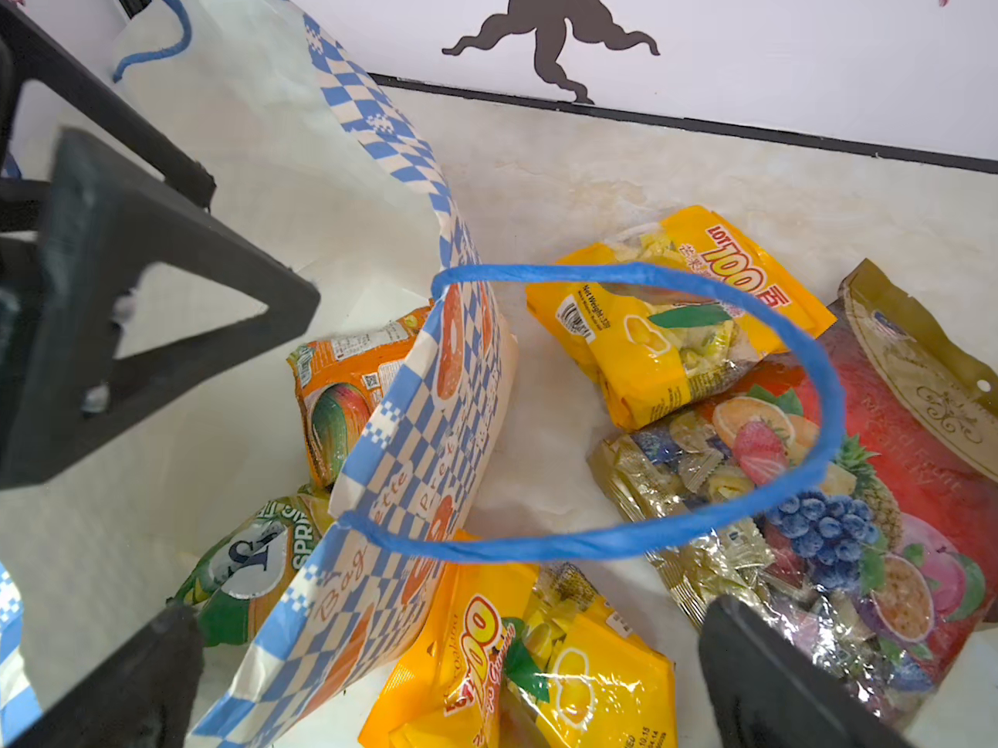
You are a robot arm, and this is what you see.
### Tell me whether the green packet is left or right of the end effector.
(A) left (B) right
(A)

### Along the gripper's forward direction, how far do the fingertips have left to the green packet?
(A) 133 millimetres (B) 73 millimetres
(A)

